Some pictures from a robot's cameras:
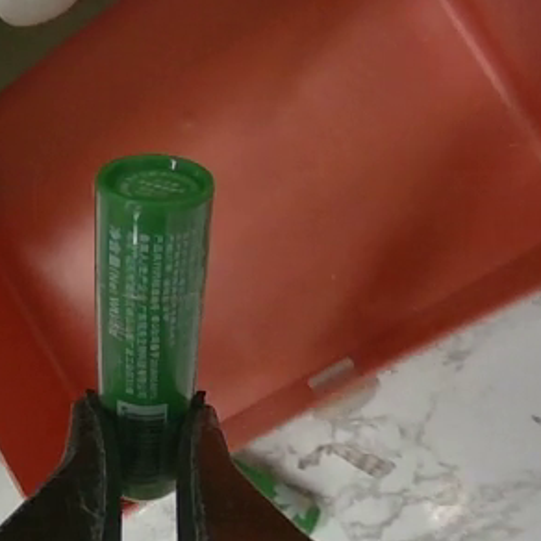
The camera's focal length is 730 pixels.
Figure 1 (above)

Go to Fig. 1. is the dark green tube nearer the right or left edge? left
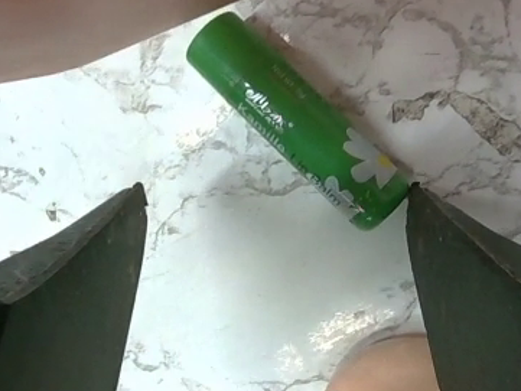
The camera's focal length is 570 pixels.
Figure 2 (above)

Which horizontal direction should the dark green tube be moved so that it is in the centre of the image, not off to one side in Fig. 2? left
